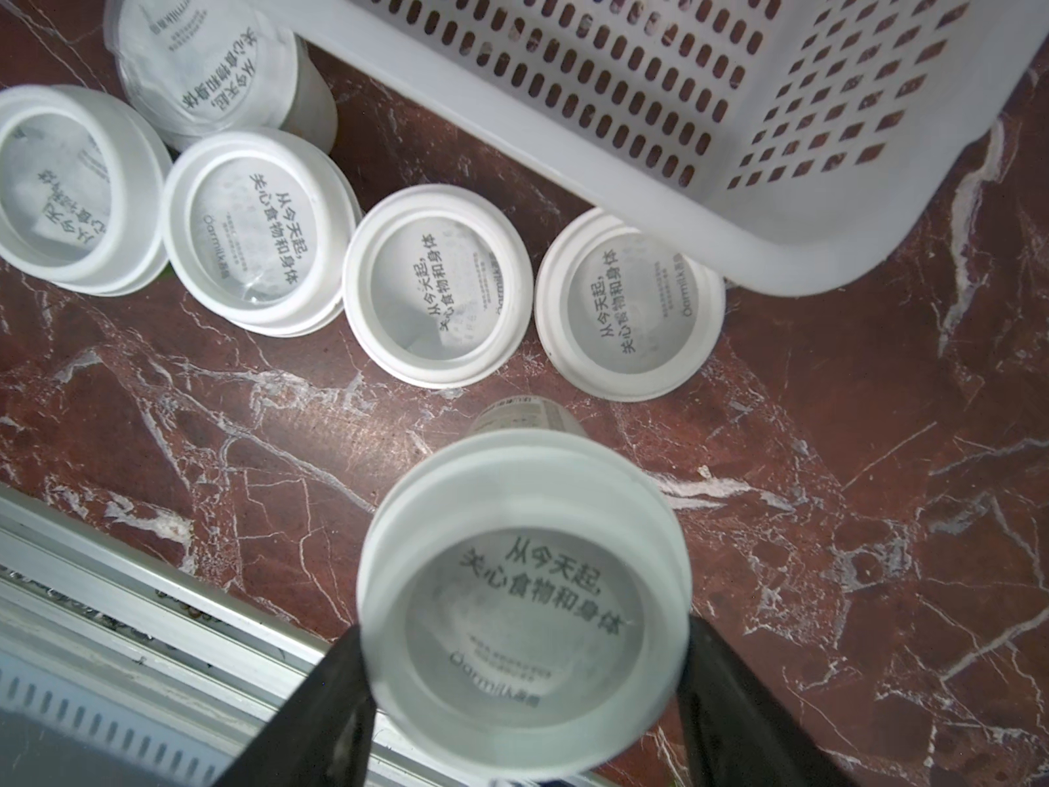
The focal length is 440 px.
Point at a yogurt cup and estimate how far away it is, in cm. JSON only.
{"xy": [526, 509], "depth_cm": 7.7}
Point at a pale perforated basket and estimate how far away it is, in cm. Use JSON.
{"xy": [767, 129], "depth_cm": 20.1}
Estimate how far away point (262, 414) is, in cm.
25.4
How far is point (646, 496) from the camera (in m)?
0.086
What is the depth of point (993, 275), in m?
0.233
